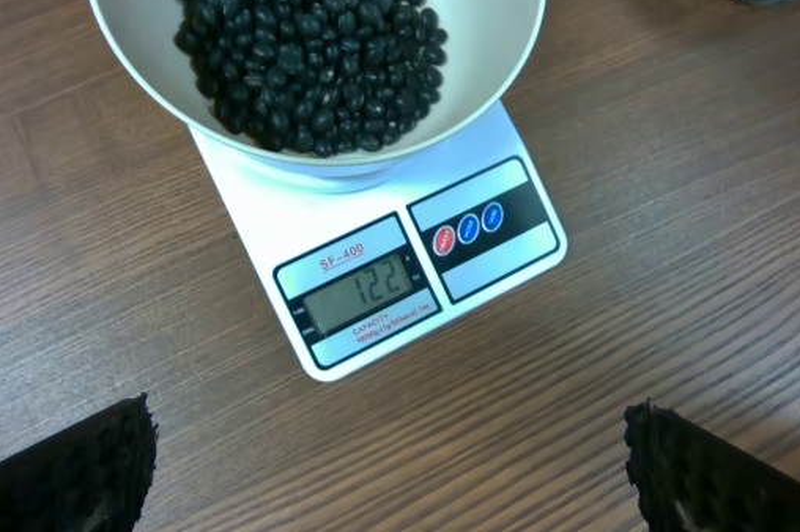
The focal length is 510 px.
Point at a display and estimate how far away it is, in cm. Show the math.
Pixel: (378, 282)
Opposite edges: (312, 317), (404, 270)
Size in the image = √((404 - 312)² + (317 - 270)²) = 103 px
Actual size ≈ 5.1 cm
Distance from the camera = focal length × actual size / size in the image = 510 × 5.1 / 103 = 25.3 cm
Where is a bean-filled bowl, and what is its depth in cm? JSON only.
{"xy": [329, 65], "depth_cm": 23.6}
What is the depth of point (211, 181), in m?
0.270
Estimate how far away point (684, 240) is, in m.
0.303
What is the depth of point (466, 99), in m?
0.220
